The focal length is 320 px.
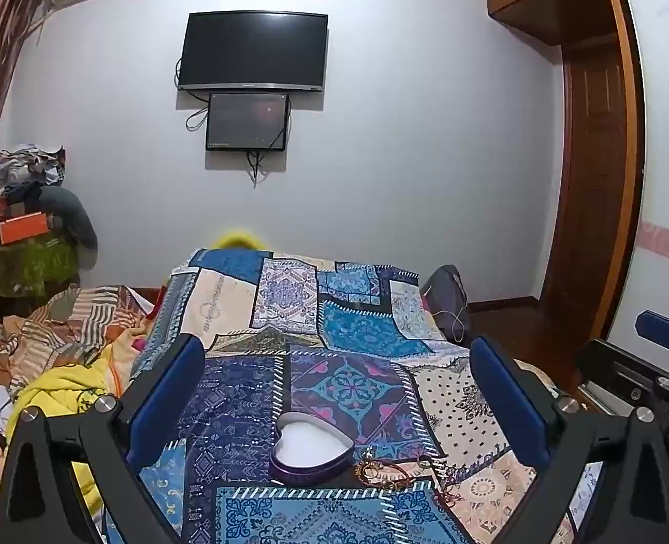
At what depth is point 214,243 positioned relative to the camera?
1600 mm

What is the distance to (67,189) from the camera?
4.283 ft

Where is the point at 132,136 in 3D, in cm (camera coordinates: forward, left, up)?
(131.9, 107.0, 69.0)

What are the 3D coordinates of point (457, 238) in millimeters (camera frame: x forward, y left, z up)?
(1862, -760, 198)

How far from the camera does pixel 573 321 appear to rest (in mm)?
1705

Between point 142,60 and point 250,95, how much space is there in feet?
2.28

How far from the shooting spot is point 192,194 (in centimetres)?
149.1

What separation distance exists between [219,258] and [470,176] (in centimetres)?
153.2

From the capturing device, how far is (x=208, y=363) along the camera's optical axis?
487 mm

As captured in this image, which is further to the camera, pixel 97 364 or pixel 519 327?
pixel 519 327

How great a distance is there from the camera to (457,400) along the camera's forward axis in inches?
18.26

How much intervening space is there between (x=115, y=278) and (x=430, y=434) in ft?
5.95

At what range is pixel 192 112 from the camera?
1.35 m

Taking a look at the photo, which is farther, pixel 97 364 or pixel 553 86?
pixel 553 86

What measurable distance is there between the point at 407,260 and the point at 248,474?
5.447 ft

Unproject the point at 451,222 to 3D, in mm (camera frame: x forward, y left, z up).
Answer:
(1817, -705, 294)

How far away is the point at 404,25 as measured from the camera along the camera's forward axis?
1371mm

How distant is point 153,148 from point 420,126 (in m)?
1.45

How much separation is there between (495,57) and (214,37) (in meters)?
1.69

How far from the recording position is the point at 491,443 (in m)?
0.34

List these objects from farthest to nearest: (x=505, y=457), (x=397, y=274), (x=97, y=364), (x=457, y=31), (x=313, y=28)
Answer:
(x=457, y=31) > (x=313, y=28) > (x=397, y=274) > (x=97, y=364) > (x=505, y=457)

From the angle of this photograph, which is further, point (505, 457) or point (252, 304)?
point (252, 304)

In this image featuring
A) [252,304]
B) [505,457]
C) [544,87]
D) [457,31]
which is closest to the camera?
[505,457]
